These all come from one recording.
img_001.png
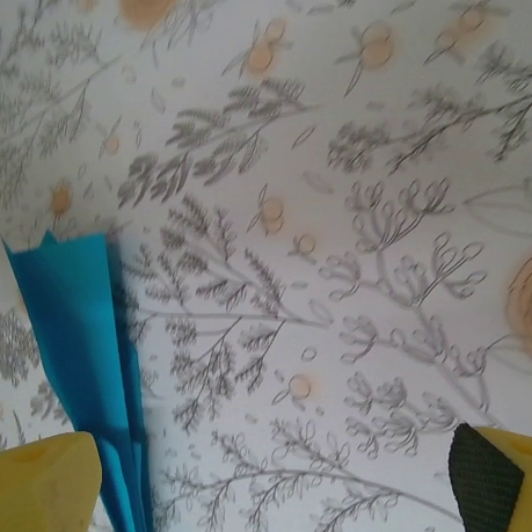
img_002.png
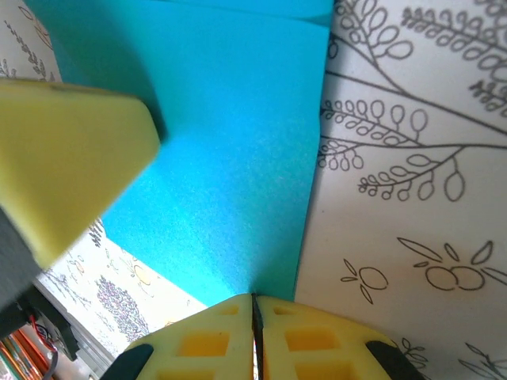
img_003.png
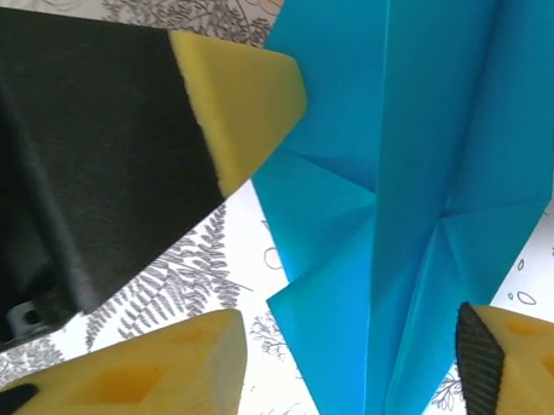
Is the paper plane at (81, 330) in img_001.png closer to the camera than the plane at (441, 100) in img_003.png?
no
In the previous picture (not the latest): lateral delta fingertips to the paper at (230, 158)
left 0.3 inches
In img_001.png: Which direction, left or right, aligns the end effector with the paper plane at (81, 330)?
left
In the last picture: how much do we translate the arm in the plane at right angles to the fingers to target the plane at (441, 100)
right 0.8 inches, then up 1.4 inches
